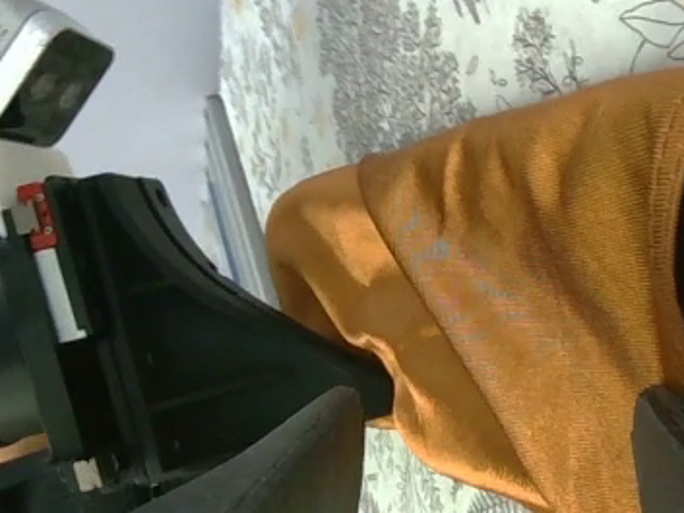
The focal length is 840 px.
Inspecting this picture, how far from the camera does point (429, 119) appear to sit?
244 mm

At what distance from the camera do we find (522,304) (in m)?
0.17

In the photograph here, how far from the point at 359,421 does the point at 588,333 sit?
0.150 ft

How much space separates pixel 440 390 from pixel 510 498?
3.5cm

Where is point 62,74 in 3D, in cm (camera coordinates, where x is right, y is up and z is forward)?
(-8.8, 5.9, 29.6)

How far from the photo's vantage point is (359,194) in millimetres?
249

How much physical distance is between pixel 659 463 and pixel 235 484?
0.06m

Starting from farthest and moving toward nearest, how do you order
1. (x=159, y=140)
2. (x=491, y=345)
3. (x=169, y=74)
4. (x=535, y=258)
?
(x=159, y=140)
(x=169, y=74)
(x=491, y=345)
(x=535, y=258)

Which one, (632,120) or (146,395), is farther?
(146,395)

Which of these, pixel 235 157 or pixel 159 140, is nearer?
pixel 235 157

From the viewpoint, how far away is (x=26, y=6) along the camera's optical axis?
284 millimetres

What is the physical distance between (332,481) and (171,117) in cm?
58.2

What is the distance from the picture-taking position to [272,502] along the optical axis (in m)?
0.09

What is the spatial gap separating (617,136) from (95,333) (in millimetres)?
185

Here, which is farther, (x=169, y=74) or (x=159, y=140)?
(x=159, y=140)

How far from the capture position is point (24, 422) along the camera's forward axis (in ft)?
0.94

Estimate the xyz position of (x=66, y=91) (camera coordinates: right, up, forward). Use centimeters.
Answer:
(-8.9, 5.4, 30.2)

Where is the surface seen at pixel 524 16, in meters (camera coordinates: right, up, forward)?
(0.040, 0.053, 0.183)

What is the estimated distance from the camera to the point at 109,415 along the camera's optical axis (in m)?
0.27

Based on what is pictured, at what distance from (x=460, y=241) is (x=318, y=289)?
10.4 centimetres

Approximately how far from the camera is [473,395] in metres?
0.21

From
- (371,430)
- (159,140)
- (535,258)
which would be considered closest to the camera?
(535,258)

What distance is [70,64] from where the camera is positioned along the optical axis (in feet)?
0.98
